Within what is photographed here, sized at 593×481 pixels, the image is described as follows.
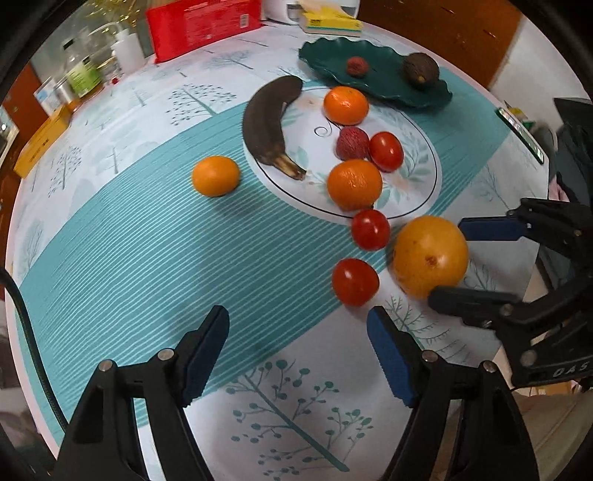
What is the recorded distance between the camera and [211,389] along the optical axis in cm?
12.1

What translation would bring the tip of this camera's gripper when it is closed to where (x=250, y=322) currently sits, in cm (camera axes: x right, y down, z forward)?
(-2.8, 1.1, 0.8)

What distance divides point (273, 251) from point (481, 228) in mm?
157

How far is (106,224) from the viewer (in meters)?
0.161

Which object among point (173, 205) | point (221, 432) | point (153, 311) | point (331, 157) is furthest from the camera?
point (331, 157)

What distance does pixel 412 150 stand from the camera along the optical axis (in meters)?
0.199

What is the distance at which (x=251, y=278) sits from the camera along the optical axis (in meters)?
0.149

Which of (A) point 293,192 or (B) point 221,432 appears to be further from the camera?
(A) point 293,192

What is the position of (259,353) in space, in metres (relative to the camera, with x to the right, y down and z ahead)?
(-0.023, 0.065, 0.132)

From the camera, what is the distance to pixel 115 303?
0.137 metres

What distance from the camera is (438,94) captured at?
0.234 metres

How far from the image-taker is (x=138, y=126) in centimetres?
21.1

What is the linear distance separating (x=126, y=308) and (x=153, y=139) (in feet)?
0.603

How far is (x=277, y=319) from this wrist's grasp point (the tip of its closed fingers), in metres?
0.017

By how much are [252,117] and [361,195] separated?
0.113 m

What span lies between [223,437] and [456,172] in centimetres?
32.0

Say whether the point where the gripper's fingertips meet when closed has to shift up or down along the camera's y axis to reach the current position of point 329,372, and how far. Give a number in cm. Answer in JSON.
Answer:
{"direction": "down", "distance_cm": 4.2}

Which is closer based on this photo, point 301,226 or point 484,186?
point 301,226

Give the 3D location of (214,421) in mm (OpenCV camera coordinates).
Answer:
(-54, 114, 113)

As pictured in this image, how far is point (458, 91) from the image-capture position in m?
0.286

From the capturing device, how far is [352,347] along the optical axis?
0.440 feet

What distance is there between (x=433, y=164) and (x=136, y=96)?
44.9 centimetres

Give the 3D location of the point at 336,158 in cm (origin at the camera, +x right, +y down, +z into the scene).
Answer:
(3.6, -8.2, 18.8)

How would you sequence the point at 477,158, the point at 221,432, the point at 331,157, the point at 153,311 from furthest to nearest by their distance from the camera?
the point at 477,158 → the point at 331,157 → the point at 153,311 → the point at 221,432

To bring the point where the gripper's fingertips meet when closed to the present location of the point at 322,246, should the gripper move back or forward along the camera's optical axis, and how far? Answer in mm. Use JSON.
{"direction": "forward", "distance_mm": 27}

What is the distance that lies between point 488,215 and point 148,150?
374 mm

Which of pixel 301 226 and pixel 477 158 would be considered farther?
pixel 477 158
